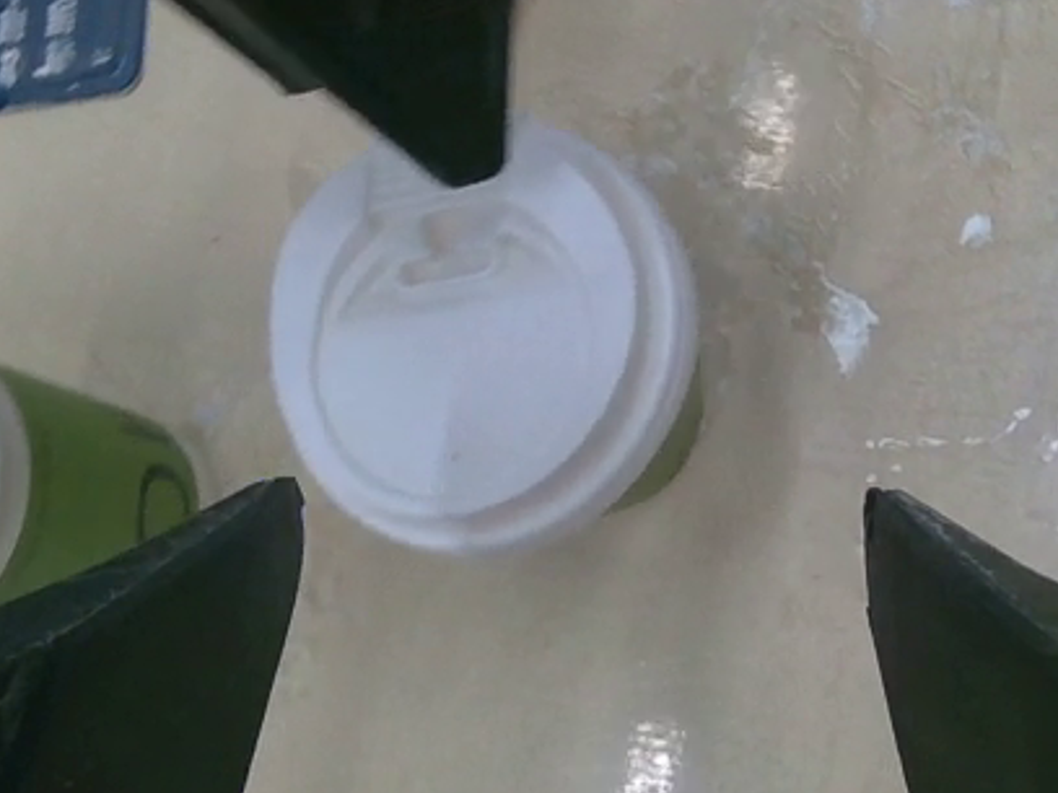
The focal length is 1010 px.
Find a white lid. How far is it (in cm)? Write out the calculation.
Location: (488, 343)
Edges: (273, 376), (692, 303)
Size in the image = sqrt((692 - 273)^2 + (376 - 303)^2) = 425 px
True size: about 8.6 cm
Depth = focal length * true size / size in the image = 1010 * 8.6 / 425 = 20.4 cm
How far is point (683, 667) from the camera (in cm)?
29.3
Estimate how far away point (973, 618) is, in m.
0.102
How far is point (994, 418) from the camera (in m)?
0.289
